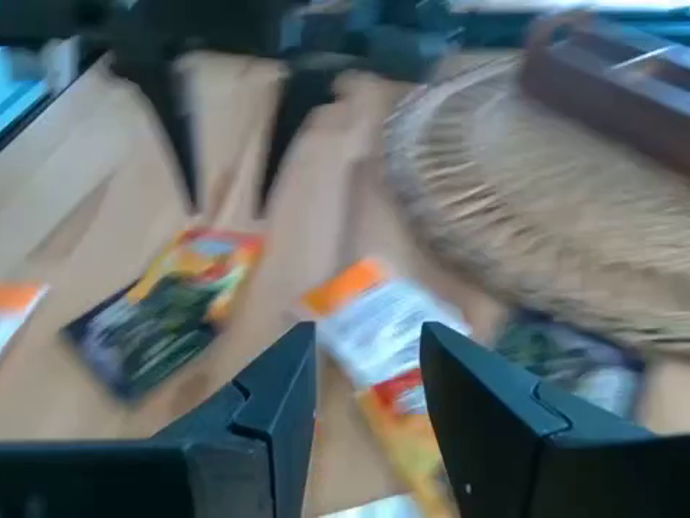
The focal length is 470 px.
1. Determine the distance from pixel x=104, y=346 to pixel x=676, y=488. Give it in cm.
Approx. 27.6 cm.
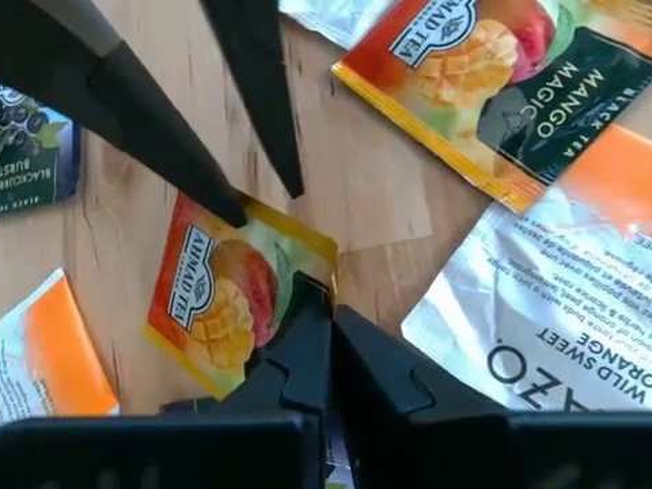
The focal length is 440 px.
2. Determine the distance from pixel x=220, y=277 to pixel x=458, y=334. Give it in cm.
Approx. 6.9 cm.
